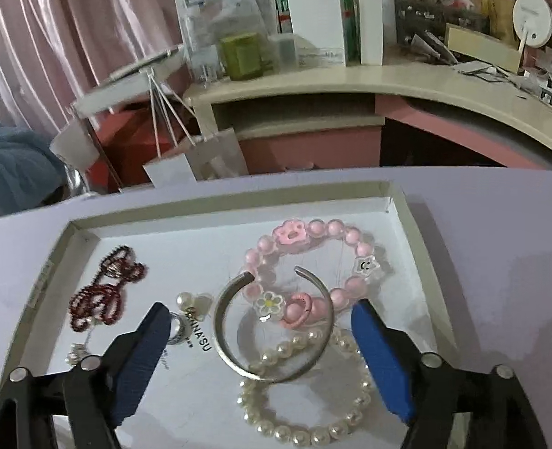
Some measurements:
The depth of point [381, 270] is 17 centimeters.
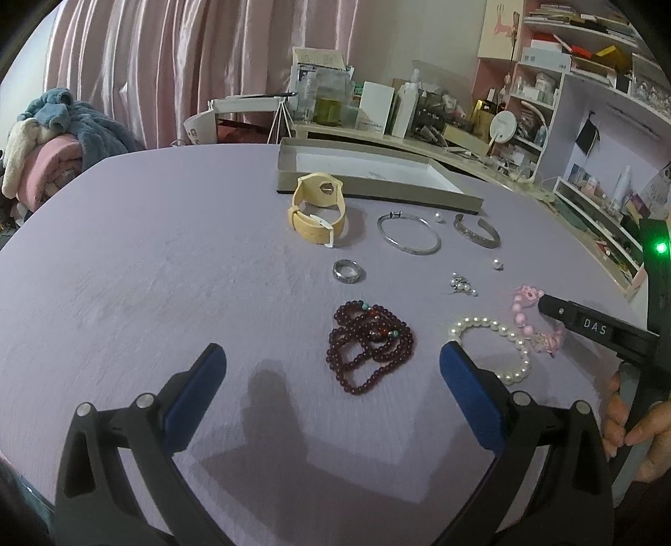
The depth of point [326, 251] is 21 centimeters.
